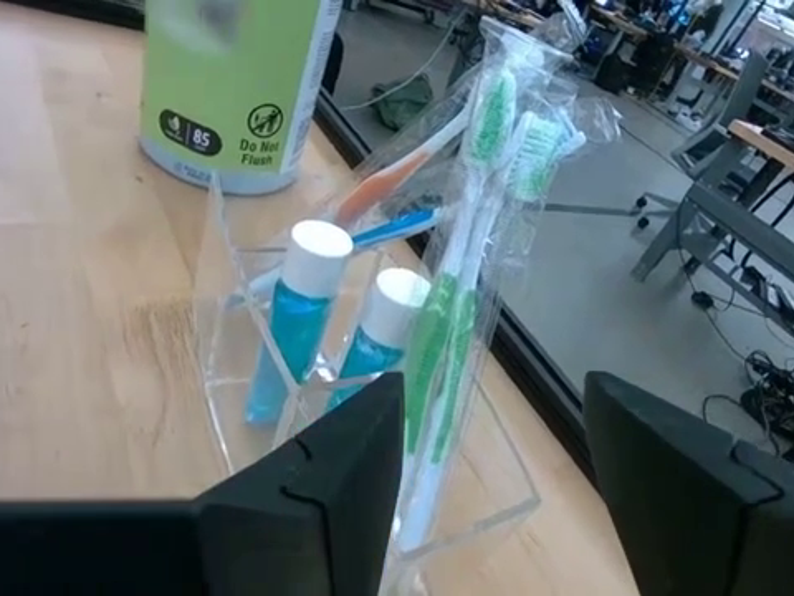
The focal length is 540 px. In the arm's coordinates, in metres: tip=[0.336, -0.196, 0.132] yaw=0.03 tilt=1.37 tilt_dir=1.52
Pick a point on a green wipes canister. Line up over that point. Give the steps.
Green wipes canister: pixel (235, 50)
Where the gripper would land: below the picture
Offset right in the picture ≈ -0.131 m
Offset up in the picture ≈ 0.245 m
Picture right, in the arm's axes = (cos(yaw), sin(yaw)) = (cos(0.03), sin(0.03)) = (1.000, 0.030)
Picture up, in the arm's axes = (-sin(yaw), cos(yaw)) = (-0.030, 1.000)
Move = offset right * picture right + offset up * picture up = -0.131 * (1.000, 0.030) + 0.245 * (-0.030, 1.000) = (-0.138, 0.241) m
New position = tip + move = (0.336, -0.196) + (-0.138, 0.241) = (0.198, 0.045) m
Length of the move = sqrt((-0.138)^2 + 0.241^2) = 0.278 m
Already lined up (within 0.02 m)? 0.278 >= 0.02, so no
